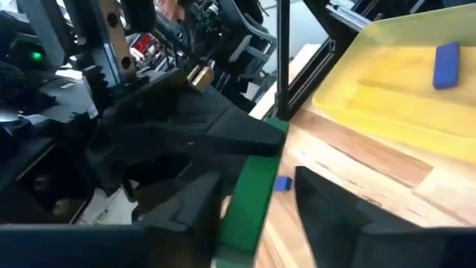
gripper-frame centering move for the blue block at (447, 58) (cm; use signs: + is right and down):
[28.8, -4.3]
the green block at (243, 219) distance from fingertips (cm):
2.8
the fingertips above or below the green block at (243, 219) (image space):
above
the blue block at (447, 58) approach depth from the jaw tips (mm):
265
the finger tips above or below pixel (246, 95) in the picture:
below
